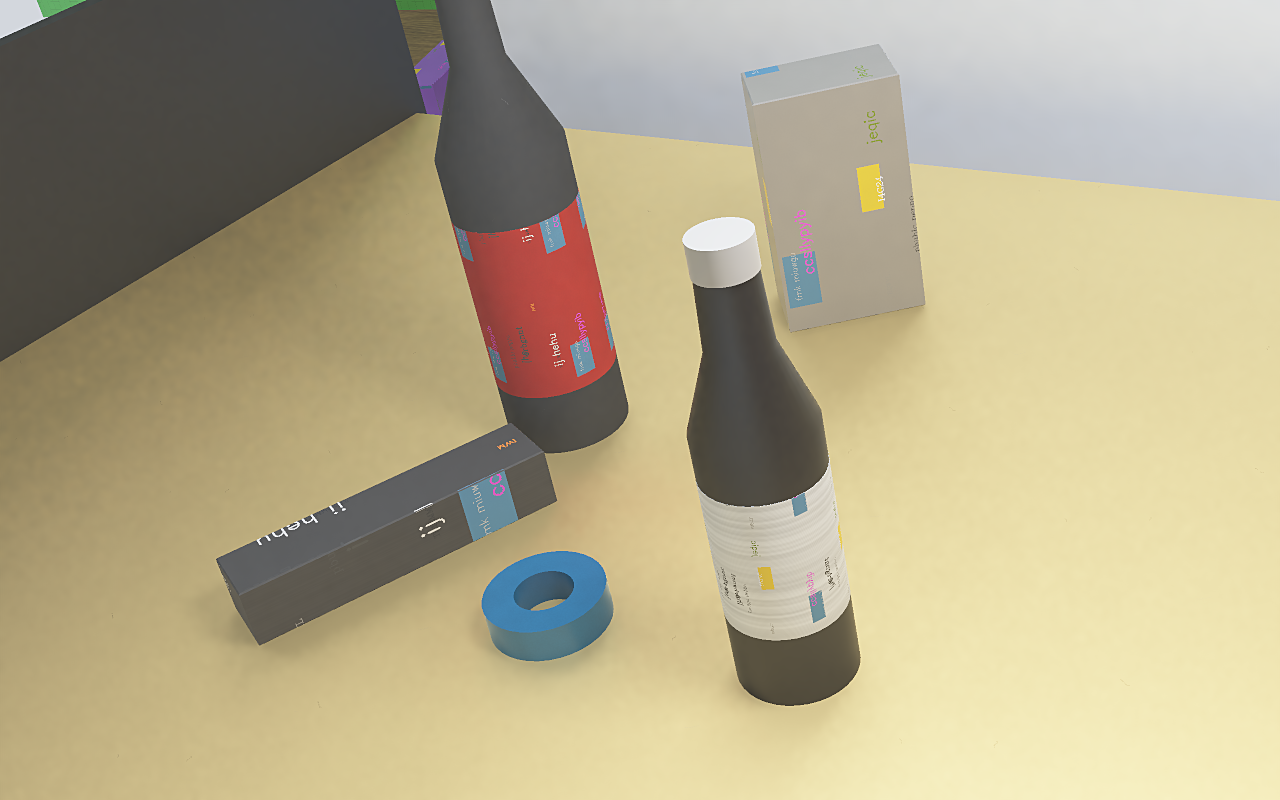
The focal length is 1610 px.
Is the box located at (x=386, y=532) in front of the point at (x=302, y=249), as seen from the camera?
yes
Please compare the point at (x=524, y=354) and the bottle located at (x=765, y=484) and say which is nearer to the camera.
the bottle located at (x=765, y=484)
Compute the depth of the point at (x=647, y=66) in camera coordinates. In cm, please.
about 148.2 centimeters
